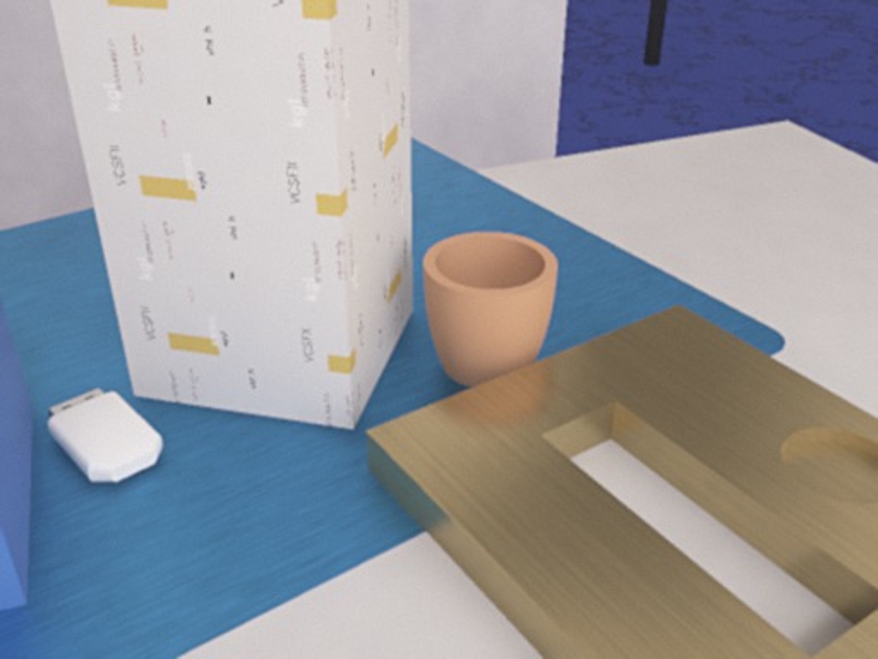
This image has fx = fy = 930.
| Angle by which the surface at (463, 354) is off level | 79° |
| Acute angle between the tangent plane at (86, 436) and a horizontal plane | 1° |
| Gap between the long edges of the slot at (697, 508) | 3.4 centimeters |
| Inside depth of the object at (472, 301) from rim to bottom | 4.3 centimeters |
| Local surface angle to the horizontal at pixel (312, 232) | 90° |
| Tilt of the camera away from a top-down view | 58° |
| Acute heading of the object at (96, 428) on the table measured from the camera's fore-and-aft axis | 42° |
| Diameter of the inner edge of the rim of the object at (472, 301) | 4.2 centimeters |
